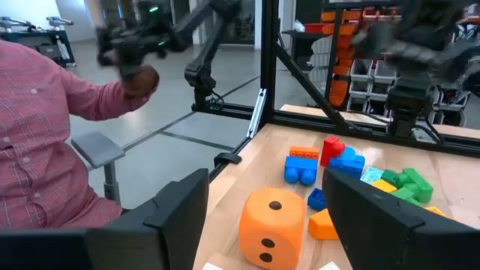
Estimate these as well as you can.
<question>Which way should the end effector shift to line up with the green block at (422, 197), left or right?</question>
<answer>Right</answer>
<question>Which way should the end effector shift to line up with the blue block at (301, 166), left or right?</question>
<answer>Right</answer>
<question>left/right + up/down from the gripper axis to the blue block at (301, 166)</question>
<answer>107 mm right, then 169 mm down</answer>
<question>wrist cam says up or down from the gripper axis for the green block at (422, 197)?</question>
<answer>Down</answer>
